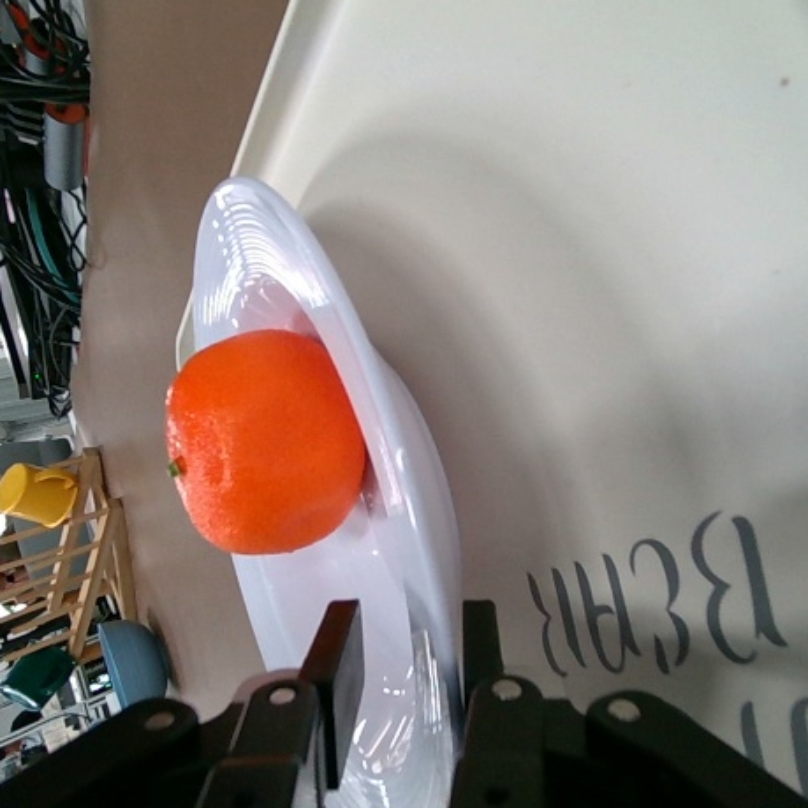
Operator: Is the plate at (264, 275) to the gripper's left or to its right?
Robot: left
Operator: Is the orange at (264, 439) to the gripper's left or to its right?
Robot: left
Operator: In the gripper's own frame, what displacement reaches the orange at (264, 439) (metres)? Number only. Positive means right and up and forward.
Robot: -0.043, 0.041, 0.037
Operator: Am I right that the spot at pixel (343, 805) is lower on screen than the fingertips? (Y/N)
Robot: Y
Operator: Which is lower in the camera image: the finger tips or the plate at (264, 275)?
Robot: the finger tips
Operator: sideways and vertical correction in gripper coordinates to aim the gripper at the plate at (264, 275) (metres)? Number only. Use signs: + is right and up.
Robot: -0.048, 0.089
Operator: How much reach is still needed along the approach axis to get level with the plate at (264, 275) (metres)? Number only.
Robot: 0.059
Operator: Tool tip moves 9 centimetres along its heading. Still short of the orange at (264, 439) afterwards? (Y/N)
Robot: N
